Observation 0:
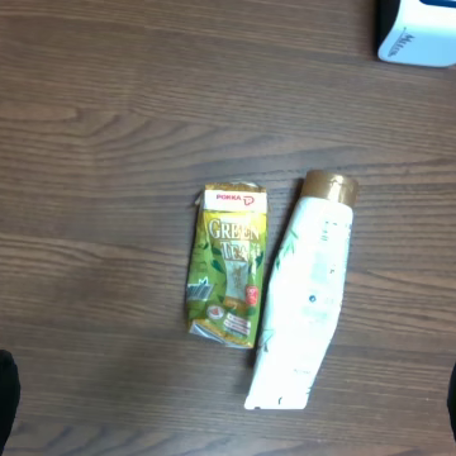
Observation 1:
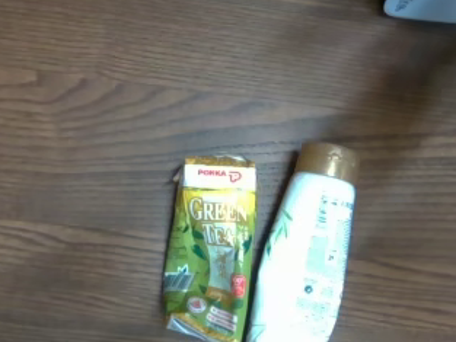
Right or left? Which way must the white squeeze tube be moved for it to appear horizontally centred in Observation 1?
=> left
